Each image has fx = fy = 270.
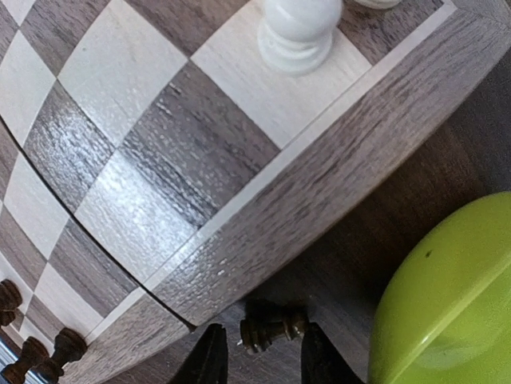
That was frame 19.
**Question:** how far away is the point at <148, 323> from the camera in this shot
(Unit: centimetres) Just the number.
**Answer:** 8.1

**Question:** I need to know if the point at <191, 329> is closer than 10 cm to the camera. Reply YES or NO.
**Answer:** YES.

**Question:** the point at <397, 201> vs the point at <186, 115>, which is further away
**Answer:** point at <397, 201>

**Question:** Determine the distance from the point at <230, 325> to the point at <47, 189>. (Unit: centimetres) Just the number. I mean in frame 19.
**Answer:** 9.2

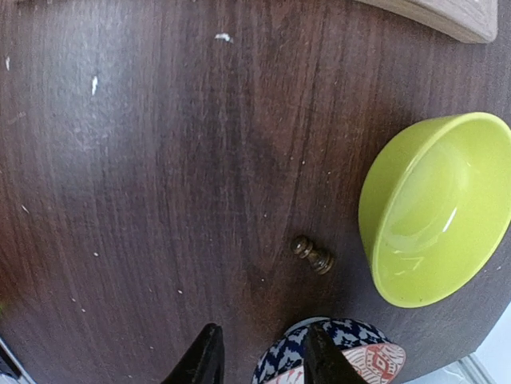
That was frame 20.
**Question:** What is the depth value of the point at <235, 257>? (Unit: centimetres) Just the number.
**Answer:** 16.1

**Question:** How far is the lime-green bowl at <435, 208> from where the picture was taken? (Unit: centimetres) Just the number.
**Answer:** 15.4

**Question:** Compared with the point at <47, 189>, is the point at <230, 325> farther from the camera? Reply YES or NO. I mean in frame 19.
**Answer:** YES.

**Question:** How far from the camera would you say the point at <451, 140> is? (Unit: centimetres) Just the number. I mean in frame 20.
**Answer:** 13.0

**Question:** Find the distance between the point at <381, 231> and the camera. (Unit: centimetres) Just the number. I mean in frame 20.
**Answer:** 10.3

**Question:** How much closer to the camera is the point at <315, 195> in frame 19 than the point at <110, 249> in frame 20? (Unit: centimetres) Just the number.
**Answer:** 8.3

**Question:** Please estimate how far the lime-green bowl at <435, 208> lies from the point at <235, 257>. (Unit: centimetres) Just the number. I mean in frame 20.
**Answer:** 13.5

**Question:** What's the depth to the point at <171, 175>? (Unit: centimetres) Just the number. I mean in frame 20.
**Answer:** 13.6

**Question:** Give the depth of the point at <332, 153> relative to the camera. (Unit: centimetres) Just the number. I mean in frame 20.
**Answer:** 14.4

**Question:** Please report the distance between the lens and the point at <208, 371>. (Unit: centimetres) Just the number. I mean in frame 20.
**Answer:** 7.0

